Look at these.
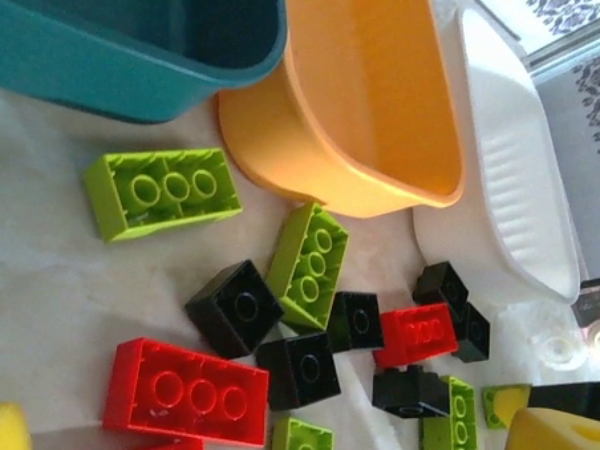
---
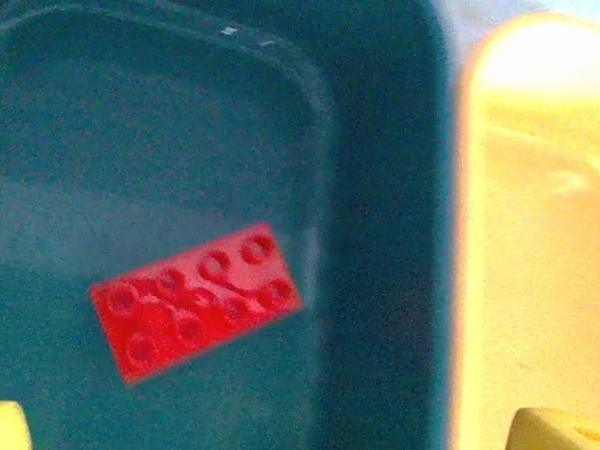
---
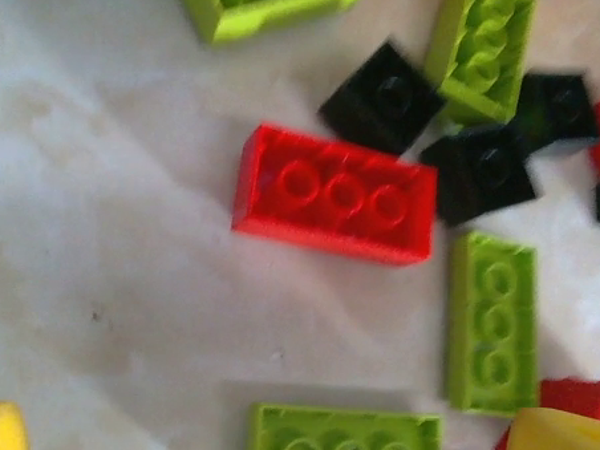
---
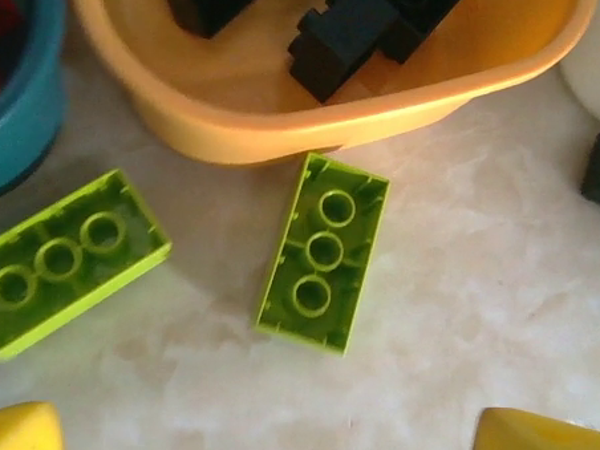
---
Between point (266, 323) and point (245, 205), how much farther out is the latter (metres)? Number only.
0.029
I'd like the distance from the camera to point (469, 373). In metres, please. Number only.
0.202
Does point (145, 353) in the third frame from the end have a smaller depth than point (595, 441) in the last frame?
No
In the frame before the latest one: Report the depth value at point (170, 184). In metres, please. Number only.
0.168
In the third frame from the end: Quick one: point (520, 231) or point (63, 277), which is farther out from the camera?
point (520, 231)
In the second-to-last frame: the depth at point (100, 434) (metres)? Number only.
0.143
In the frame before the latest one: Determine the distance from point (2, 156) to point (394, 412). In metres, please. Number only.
0.151
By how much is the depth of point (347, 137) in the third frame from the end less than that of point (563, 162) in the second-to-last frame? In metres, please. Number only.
0.035
